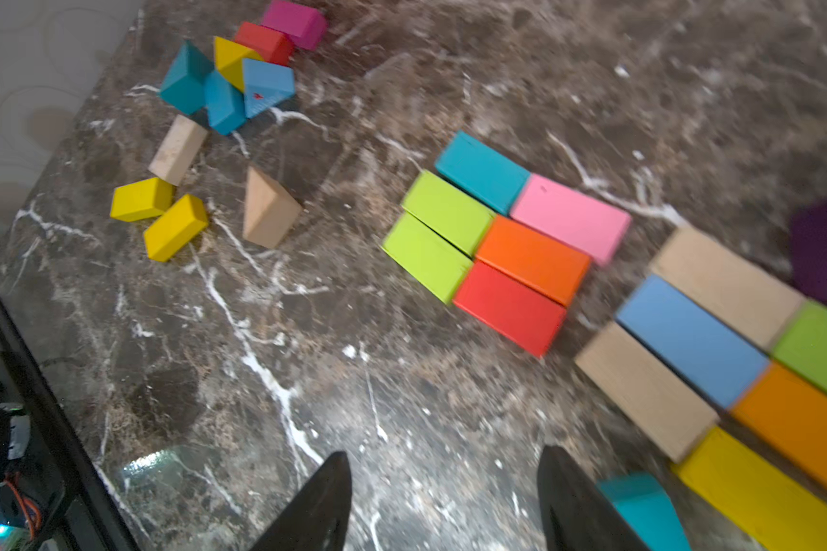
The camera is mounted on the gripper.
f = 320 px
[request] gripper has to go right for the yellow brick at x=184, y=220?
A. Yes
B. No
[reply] B. No
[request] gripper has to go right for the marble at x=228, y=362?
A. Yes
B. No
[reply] B. No
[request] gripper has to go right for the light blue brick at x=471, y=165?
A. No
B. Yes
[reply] B. Yes
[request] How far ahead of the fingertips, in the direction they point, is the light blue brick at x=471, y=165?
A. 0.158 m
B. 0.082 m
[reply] A. 0.158 m
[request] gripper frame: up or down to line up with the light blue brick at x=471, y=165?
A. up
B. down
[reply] A. up
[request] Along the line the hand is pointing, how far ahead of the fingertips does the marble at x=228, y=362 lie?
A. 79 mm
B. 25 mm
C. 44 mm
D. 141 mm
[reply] D. 141 mm
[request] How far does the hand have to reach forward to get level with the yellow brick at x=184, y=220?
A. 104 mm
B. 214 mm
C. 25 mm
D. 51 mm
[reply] B. 214 mm
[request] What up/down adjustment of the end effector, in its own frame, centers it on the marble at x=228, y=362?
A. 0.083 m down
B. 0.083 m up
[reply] A. 0.083 m down
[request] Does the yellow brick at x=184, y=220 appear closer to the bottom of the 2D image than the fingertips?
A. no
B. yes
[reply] A. no
